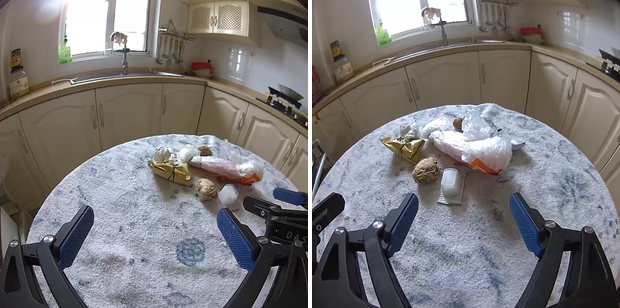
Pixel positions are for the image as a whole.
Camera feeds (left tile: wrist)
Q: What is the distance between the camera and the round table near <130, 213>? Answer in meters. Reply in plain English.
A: From the lens, the round table near <130, 213> is about 0.19 m away.
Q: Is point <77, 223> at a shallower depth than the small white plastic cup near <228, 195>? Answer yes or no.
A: Yes
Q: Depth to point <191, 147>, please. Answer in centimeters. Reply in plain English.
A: Measured from the camera, point <191, 147> is 30 cm away.
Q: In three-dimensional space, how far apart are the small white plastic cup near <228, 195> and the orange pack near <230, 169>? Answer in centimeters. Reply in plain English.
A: As the crow flies, the small white plastic cup near <228, 195> to the orange pack near <230, 169> is 5 cm.
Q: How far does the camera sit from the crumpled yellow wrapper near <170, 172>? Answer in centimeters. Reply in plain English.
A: The crumpled yellow wrapper near <170, 172> has a depth from the camera of 24 cm.
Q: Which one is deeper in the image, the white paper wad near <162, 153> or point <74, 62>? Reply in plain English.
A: Of point <74, 62> and the white paper wad near <162, 153>, the one sitting further away is point <74, 62>.
